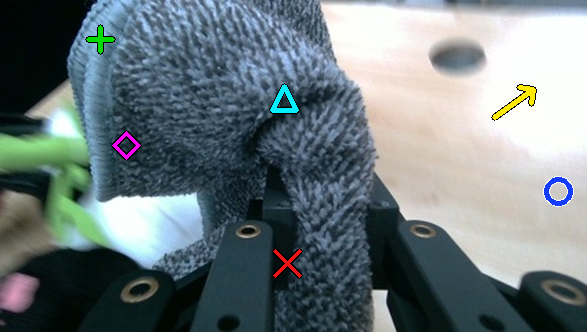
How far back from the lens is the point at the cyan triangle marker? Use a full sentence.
The point at the cyan triangle marker lies at roughly 75 mm from the camera.
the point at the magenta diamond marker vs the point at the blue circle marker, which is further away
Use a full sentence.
Comparing the point at the magenta diamond marker with the point at the blue circle marker, the object at greater depth is the point at the blue circle marker.
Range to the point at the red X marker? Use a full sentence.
The distance between the camera and the point at the red X marker comes out to 77 mm.
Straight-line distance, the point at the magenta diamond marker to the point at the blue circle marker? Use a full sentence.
The actual distance between the point at the magenta diamond marker and the point at the blue circle marker is close to 259 mm.
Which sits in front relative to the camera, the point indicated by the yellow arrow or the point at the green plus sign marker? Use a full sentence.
The nearer to the camera, of the point indicated by the yellow arrow and the point at the green plus sign marker, is the point at the green plus sign marker.
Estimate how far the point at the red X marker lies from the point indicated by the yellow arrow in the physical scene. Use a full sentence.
The real-world distance between the point indicated by the yellow arrow and the point at the red X marker is approximately 290 mm.
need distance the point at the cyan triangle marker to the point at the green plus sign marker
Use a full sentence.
The vector from the point at the cyan triangle marker to the point at the green plus sign marker has a length of 47 mm.
